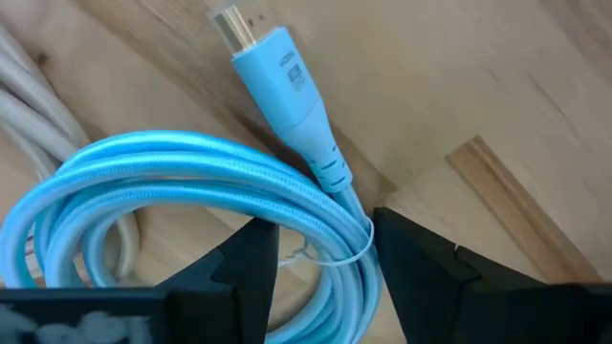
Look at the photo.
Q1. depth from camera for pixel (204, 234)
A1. The depth is 114 millimeters.

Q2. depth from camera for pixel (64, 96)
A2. The depth is 102 millimeters.

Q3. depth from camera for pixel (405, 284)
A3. The depth is 87 millimeters.

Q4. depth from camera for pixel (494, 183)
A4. The depth is 95 millimeters.

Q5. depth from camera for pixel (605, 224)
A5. The depth is 96 millimeters.

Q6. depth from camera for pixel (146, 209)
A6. The depth is 110 millimeters.

